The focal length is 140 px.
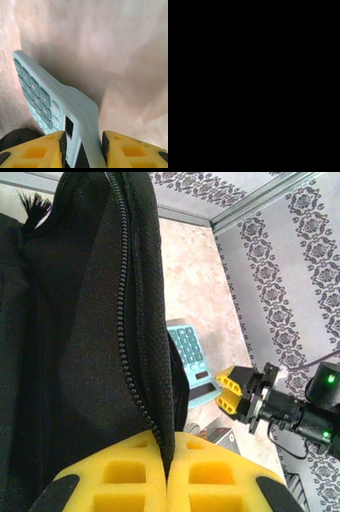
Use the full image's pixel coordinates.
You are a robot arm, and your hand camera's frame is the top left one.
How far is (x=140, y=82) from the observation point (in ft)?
0.310

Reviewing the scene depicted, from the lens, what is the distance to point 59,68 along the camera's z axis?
0.469ft

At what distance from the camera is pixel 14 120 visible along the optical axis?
0.366m

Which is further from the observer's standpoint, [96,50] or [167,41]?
[96,50]

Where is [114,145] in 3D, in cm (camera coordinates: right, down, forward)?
(1.5, 3.1, 6.9)

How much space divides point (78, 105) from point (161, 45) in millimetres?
65

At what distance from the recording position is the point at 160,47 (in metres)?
0.078

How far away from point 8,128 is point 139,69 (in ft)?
1.652

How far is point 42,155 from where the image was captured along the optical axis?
0.067 m

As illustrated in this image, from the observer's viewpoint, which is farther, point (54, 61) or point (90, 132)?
point (54, 61)

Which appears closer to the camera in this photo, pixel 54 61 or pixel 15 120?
pixel 54 61

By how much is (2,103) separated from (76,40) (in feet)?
1.130

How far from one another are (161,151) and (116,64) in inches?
2.37

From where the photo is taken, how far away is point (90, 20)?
97 millimetres

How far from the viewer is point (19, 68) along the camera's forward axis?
13.9cm

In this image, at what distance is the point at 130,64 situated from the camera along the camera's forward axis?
0.093 meters

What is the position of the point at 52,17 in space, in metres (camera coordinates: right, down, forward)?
(-0.028, -0.058, 0.119)

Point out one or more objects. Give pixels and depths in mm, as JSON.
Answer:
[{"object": "light blue box", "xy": [59, 105], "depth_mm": 104}]
